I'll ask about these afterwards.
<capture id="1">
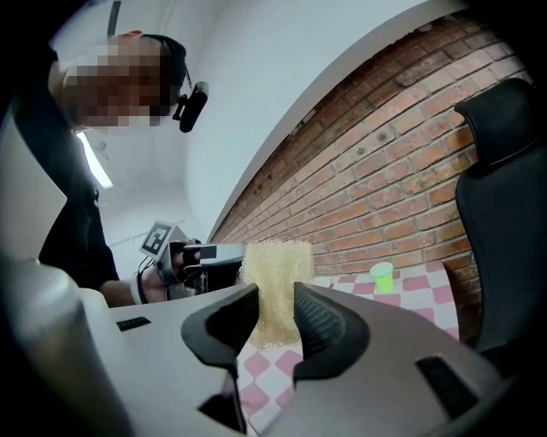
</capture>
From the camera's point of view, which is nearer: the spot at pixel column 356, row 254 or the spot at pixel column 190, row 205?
The spot at pixel column 356, row 254 sits closer.
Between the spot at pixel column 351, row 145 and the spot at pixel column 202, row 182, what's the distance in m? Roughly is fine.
Roughly 1.45 m.
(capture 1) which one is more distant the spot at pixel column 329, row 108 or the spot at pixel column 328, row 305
The spot at pixel column 329, row 108 is farther.
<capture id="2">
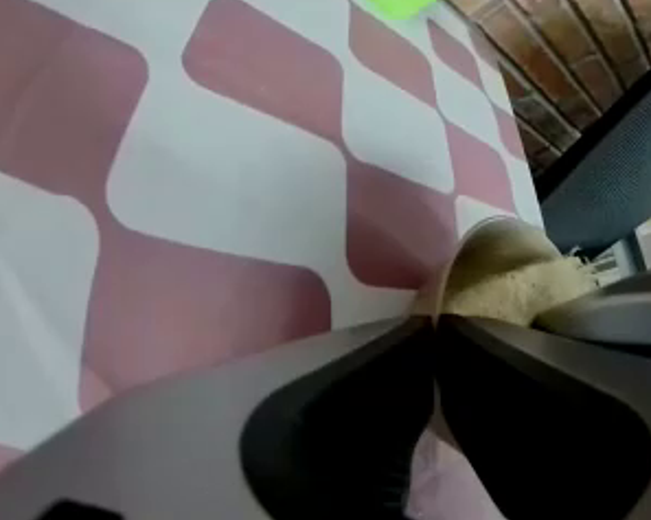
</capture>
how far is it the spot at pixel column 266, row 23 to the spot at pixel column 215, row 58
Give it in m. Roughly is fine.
Roughly 0.04 m.
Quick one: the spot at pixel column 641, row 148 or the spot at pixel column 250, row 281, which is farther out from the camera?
The more distant is the spot at pixel column 641, row 148.
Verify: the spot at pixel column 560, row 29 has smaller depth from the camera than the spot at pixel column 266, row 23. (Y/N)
N
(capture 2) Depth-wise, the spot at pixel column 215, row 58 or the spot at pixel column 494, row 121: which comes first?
Should be the spot at pixel column 215, row 58.
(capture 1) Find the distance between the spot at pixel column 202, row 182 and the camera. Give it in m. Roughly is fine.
Roughly 1.33 m.
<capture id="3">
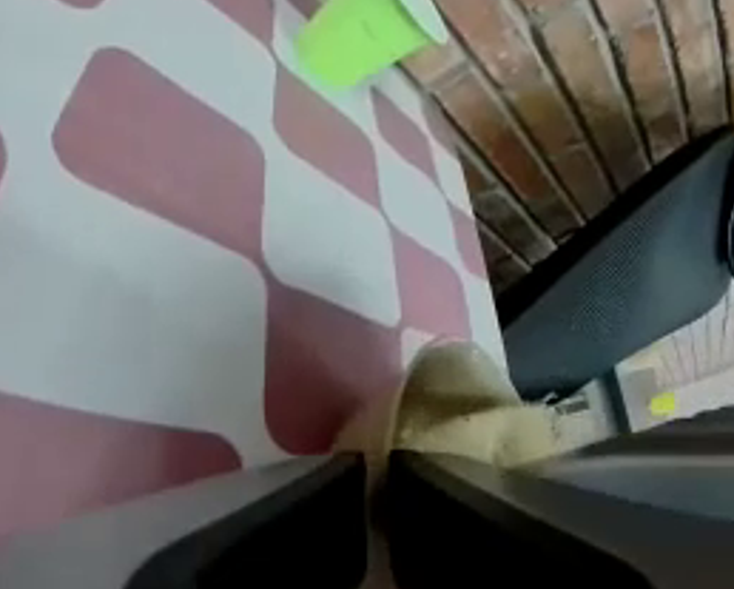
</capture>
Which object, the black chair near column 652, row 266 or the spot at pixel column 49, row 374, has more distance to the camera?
The black chair near column 652, row 266 is further away.
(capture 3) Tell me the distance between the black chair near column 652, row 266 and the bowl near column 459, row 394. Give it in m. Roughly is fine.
approx 0.45 m
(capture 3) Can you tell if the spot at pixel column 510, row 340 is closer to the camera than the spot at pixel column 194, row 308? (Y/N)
N
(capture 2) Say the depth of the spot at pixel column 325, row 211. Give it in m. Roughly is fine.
Approximately 0.16 m.
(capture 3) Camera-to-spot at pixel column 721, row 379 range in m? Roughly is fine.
Around 2.01 m.
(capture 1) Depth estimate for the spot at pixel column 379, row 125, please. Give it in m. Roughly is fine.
I'd estimate 0.30 m.
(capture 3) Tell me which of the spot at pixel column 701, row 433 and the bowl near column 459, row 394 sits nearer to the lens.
the spot at pixel column 701, row 433
